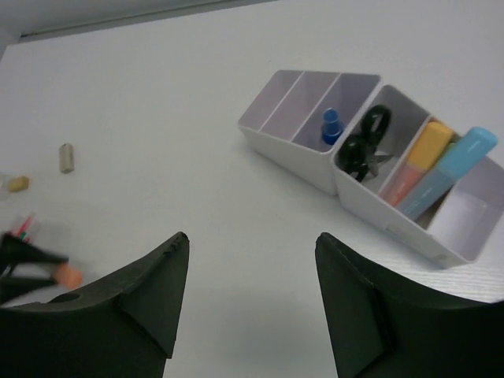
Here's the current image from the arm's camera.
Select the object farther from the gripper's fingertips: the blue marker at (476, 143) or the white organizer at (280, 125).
The white organizer
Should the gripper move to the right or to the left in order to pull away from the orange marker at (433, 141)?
Left
